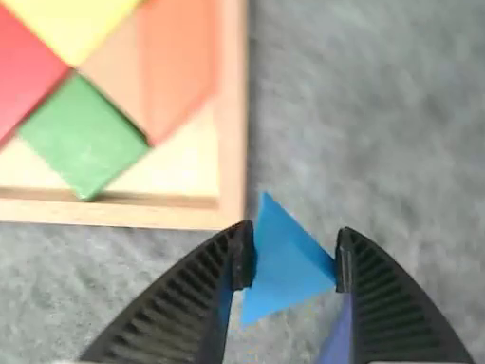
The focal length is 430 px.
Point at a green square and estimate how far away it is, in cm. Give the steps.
Pixel: (84, 139)
Edge pixels: (53, 168), (114, 107)
Size in the image = √((114 - 53)² + (168 - 107)²) = 86 px
True size ≈ 3.6 cm
Depth = focal length · true size / size in the image = 430 · 3.6 / 86 = 18.0 cm
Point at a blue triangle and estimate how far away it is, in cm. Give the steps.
Pixel: (295, 270)
Edge pixels: (257, 259), (333, 271)
Size in the image = √((333 - 257)² + (271 - 259)²) = 77 px
True size ≈ 2.4 cm
Depth = focal length · true size / size in the image = 430 · 2.4 / 77 = 13.4 cm
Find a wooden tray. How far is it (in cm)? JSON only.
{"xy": [188, 184], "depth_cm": 18.2}
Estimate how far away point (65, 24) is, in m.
0.161
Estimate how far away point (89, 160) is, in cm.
17.4
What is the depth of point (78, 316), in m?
0.205
